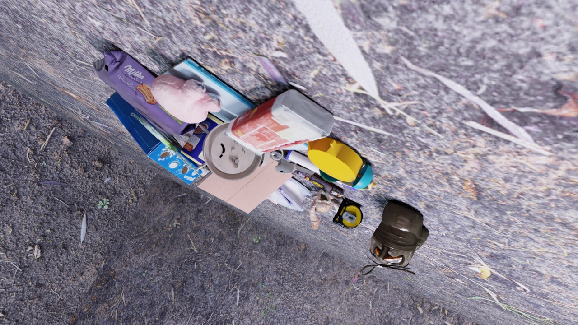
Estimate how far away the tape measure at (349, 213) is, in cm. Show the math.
Opposite edges: (355, 202), (343, 227)
True size across the line of sight ≈ 6.3 cm
Apparent size = √((355 − 343)² + (227 − 202)²) = 28 px
Focal length ≈ 410 px
Distance = focal length × true size / apparent size = 410 × 6.3 / 28 = 92.2 cm
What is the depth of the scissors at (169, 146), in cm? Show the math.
Opposite edges: (137, 118), (199, 170)
True size across the line of sight ≈ 15.8 cm
Apparent size = √((199 − 137)² + (170 − 118)²) = 81 px
Distance = focal length × true size / apparent size = 410 × 15.8 / 81 = 80.0 cm
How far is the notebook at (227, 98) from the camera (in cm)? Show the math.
Opposite edges: (174, 65), (289, 149)
True size across the line of sight ≈ 24.4 cm
Apparent size = √((289 − 174)² + (149 − 65)²) = 142 px
Distance = focal length × true size / apparent size = 410 × 24.4 / 142 = 70.5 cm
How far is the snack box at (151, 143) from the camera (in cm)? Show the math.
Opposite edges: (106, 102), (196, 179)
True size across the line of sight ≈ 30.0 cm
Apparent size = √((196 − 106)² + (179 − 102)²) = 118 px
Distance = focal length × true size / apparent size = 410 × 30.0 / 118 = 104.2 cm
